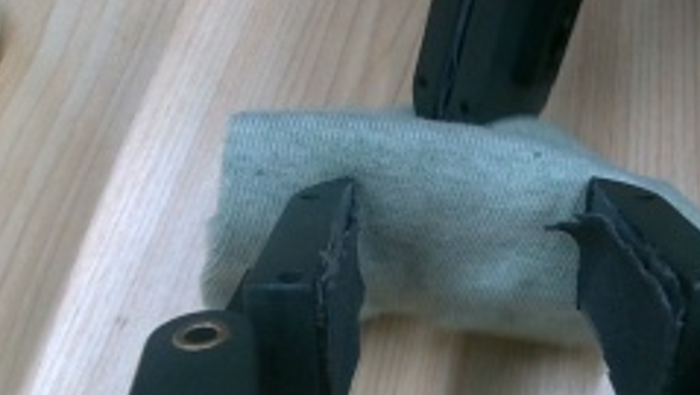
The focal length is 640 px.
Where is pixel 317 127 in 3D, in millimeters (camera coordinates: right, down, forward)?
(-4, -10, 97)

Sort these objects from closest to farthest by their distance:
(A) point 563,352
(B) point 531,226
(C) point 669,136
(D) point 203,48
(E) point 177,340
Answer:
(E) point 177,340
(B) point 531,226
(A) point 563,352
(C) point 669,136
(D) point 203,48

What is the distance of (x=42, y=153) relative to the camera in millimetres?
171

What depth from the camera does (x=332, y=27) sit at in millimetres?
181

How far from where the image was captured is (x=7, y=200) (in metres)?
0.17

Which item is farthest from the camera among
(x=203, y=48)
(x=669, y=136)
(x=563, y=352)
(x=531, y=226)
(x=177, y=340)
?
(x=203, y=48)

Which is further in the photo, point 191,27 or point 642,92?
point 191,27

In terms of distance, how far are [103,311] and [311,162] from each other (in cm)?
7.7

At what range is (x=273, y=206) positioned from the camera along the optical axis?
0.10 m

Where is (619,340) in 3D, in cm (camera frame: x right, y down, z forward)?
(3.7, 2.0, 8.3)

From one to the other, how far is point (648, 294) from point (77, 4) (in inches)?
7.03

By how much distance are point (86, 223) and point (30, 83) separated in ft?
0.16

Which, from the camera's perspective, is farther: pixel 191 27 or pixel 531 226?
pixel 191 27

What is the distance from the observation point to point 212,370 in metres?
0.07

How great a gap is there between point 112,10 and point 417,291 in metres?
0.14

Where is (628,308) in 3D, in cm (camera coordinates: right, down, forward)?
(3.7, 1.5, 8.0)

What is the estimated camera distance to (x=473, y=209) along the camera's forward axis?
98 millimetres

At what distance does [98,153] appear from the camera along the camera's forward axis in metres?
0.17

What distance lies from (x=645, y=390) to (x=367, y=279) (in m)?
0.05

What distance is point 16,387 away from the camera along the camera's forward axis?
0.14 meters

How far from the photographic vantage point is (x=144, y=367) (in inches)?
2.70

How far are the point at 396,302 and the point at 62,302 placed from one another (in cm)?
8.2
